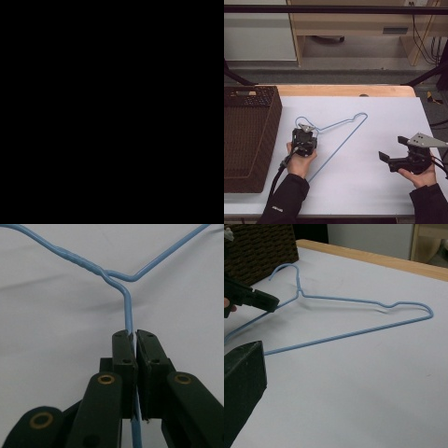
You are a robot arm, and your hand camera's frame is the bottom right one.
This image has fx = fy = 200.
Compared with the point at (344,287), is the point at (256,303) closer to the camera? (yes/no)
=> yes
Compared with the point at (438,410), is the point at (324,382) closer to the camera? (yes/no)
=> no
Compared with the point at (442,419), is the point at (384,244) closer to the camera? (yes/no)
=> no
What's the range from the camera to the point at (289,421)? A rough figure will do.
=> about 0.22m
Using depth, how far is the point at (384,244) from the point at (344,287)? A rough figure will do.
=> about 1.29m
